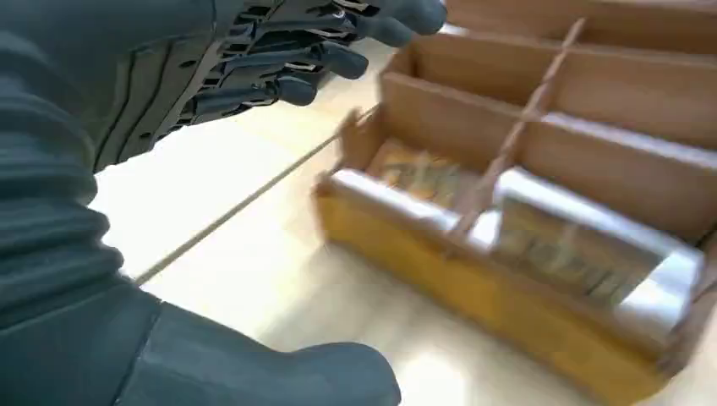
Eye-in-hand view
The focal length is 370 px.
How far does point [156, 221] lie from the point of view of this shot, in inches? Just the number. 12.2
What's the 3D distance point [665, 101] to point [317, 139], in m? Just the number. 0.283
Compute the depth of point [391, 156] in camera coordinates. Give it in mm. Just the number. 271
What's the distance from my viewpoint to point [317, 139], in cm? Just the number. 38.8
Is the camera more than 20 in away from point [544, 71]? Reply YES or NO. NO
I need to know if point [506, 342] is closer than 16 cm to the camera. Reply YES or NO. NO
